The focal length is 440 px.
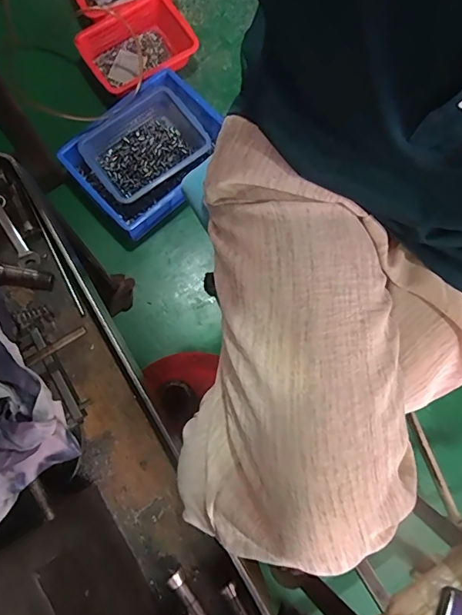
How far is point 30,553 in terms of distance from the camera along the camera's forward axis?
33.7cm

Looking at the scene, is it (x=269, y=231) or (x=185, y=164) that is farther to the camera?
(x=185, y=164)

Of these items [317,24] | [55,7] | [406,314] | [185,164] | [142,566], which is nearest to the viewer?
[317,24]

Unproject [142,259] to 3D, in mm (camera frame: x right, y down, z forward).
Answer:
(-251, -137, 1239)

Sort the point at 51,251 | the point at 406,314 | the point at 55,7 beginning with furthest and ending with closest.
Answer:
the point at 55,7, the point at 51,251, the point at 406,314

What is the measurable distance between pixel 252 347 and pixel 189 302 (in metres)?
0.898

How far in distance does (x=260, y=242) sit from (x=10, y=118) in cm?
94.8

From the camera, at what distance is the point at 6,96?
3.181 feet

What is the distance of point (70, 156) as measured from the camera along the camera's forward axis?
1.182 metres

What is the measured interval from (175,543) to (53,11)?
156.4cm

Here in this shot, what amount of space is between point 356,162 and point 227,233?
117mm

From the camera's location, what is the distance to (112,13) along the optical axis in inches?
49.54

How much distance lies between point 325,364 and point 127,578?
32.7 cm

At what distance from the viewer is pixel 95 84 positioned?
1.516 m

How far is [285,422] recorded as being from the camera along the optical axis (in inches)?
12.33

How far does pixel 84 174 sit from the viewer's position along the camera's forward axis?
1231 mm

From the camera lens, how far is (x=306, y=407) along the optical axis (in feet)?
1.020

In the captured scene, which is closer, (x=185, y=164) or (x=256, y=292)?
(x=256, y=292)

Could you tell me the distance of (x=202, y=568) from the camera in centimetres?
49.6

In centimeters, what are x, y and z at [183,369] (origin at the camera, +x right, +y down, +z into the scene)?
(-9.1, 11.7, 83.9)

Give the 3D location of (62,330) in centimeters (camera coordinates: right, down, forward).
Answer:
(-21.1, 2.8, 54.1)

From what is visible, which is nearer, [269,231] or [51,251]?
[269,231]

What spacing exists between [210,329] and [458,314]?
0.874 m
